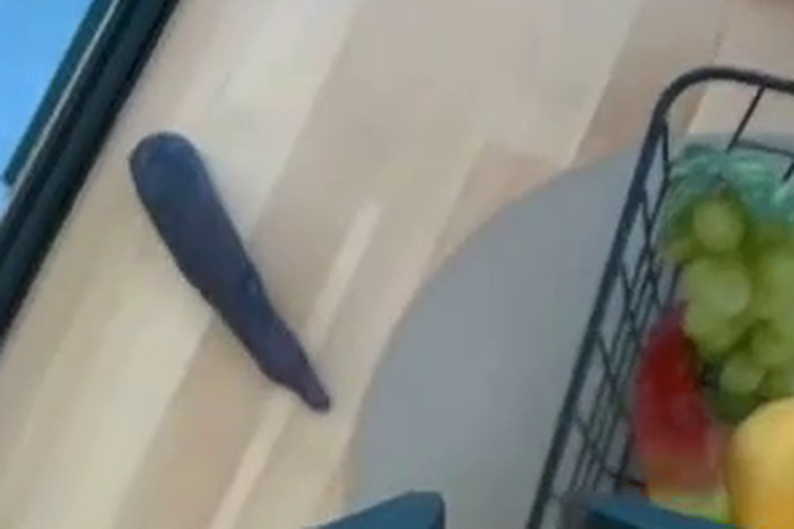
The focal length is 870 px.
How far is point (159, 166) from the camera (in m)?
0.434
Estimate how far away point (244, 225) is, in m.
0.460
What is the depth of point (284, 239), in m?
0.457
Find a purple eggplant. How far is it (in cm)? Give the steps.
Pixel: (167, 169)
Opposite edges: (147, 136), (280, 383)
Apparent size = sqrt((280 - 147)**2 + (383 - 136)**2) = 281 px
True size ~ 14.5 cm
Depth = focal length * true size / apparent size = 870 * 14.5 / 281 = 44.9 cm
